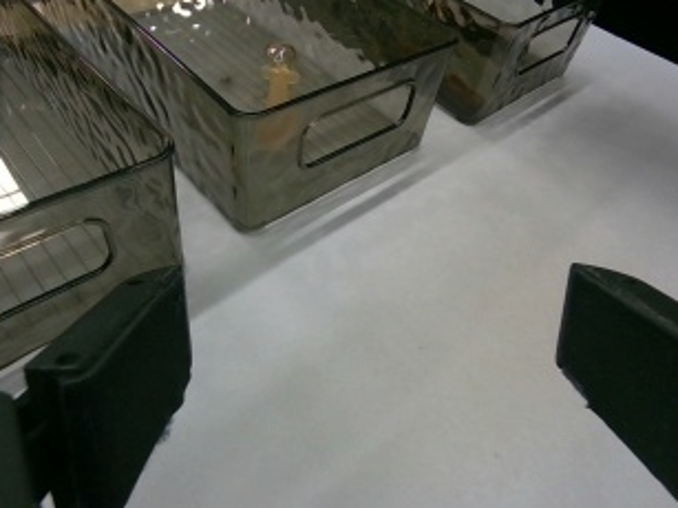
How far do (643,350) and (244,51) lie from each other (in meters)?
0.37

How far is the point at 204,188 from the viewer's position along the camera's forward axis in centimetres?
26.6

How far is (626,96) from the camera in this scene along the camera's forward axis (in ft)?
1.38

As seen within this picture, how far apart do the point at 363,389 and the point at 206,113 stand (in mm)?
144

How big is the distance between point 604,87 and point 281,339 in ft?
1.25

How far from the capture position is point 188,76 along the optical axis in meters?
0.22

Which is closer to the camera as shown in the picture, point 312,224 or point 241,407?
point 241,407

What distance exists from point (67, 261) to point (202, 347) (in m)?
0.08

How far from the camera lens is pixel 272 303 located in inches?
9.23

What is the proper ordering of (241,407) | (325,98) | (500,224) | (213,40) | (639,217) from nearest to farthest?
1. (241,407)
2. (325,98)
3. (500,224)
4. (639,217)
5. (213,40)

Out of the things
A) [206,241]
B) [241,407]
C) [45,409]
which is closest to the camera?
[45,409]

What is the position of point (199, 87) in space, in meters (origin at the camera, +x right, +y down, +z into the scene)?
(-0.062, -0.074, 0.212)

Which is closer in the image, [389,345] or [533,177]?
[389,345]

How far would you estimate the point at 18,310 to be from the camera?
0.583 ft

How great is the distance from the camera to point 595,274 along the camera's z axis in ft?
0.29

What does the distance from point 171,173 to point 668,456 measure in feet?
0.58

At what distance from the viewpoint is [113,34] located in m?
0.26

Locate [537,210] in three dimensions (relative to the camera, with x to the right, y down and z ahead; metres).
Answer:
(0.127, -0.028, 0.306)

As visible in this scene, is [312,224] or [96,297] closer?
[96,297]

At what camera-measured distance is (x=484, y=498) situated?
190 millimetres

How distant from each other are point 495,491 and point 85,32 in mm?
337

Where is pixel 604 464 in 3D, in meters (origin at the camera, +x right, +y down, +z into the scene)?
(0.115, 0.091, 0.206)

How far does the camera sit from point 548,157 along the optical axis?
0.34m
